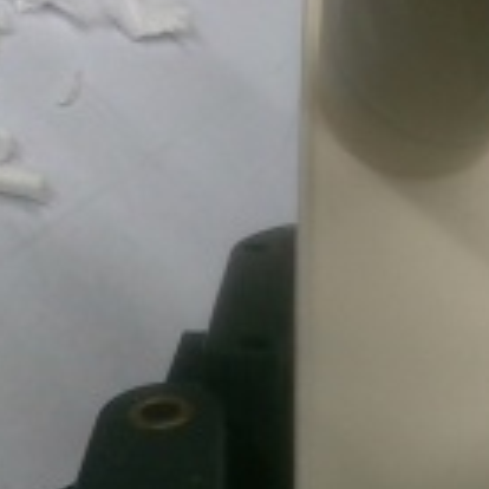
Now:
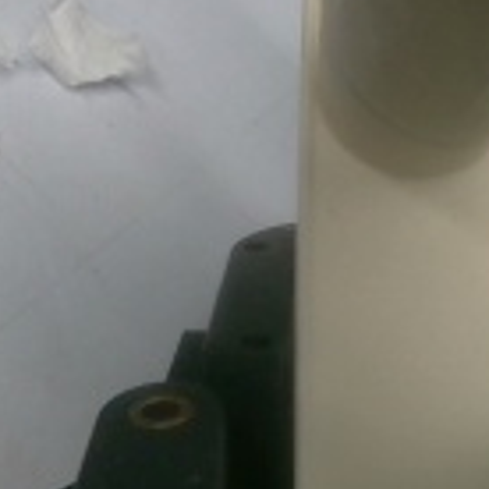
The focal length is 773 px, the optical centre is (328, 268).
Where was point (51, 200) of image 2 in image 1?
[123, 116]
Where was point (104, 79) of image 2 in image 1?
[160, 33]
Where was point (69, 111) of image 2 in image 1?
[134, 55]
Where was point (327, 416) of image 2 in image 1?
moved
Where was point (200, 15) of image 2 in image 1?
out of view
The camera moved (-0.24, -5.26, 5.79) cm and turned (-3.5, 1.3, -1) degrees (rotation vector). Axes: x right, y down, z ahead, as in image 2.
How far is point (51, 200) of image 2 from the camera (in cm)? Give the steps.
In image 1: (123, 116)
Lens distortion: small
Corrected for the turn = (123, 116) rotated by (3.5, -1.3, 1) degrees = (104, 61)
Disparity in y = 61 - 200 = -139 px
Pixels from centre = 61 - 268 = -207 px
Depth = (focal length · move down - pixels from centre · move ahead) / disparity = (773 · (-5.26) - (-207) · 5.79) / (-139) = (-4065.98 - (-1198.53)) / (-139) = -2867.45 / (-139) = 20.6 cm
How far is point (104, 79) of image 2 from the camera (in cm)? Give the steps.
In image 1: (160, 33)
Lens distortion: small
Corrected for the turn = (160, 33) rotated by (3.5, -1.3, 1) degrees = (142, -24)
Disparity in y = -24 - 79 = -103 px
Pixels from centre = -24 - 268 = -292 px
Depth = (focal length · move down - pixels from centre · move ahead) / disparity = (773 · (-5.26) - (-292) · 5.79) / (-103) = (-4065.98 - (-1690.68)) / (-103) = -2375.3 / (-103) = 23.1 cm
